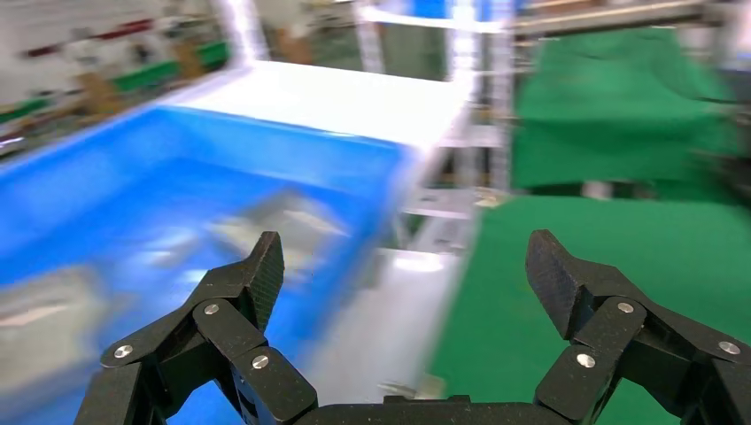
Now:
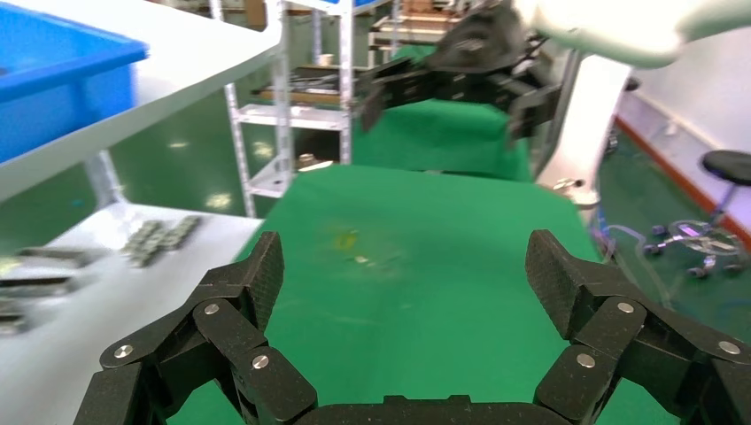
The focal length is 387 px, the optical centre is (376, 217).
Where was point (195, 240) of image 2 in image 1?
[386, 279]
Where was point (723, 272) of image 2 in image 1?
out of view
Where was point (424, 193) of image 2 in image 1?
[635, 229]
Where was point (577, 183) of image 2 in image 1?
out of view
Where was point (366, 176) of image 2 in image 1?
[558, 210]
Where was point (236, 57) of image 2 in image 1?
[446, 116]
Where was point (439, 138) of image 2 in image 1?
[609, 145]
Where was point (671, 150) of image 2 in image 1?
out of view
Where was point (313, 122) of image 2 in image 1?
[466, 140]
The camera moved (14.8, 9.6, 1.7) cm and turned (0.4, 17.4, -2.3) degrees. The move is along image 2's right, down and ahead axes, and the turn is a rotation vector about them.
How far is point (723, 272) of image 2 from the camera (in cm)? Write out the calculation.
In image 1: out of view, so can't triangulate
Depth by eye ~ 201.4 cm
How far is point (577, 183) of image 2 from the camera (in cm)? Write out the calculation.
In image 1: out of view, so can't triangulate
Depth by eye ~ 161.5 cm
